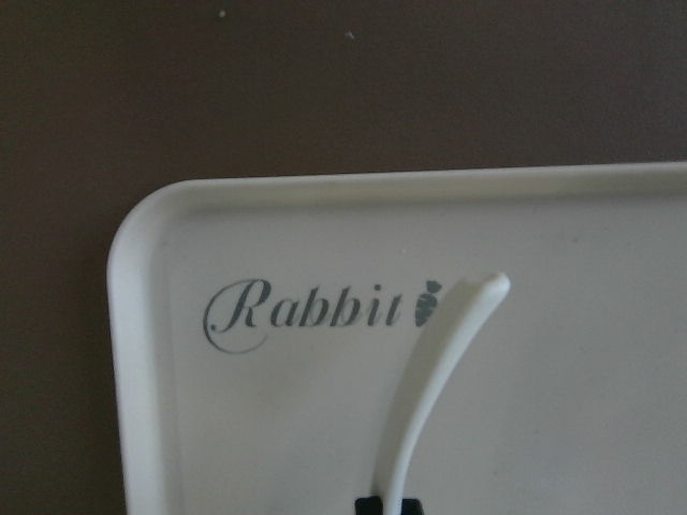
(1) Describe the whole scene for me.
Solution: A white tray with a raised rim lies on a dark brown surface, and the word "Rabbit" is printed on it in grey script beside a small carrot picture. A curved white finger-like piece reaches in from the bottom edge, probably part of the gripper. The tray runs out of view on the right and at the bottom.
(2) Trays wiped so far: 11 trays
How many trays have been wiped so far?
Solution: So far, 11 trays have been wiped.
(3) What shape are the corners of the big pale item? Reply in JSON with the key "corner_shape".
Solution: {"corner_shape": "rounded"}
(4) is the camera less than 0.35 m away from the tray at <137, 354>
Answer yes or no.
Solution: yes
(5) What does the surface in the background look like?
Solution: It is a plain, dark brown surface with a few tiny pale specks on it.
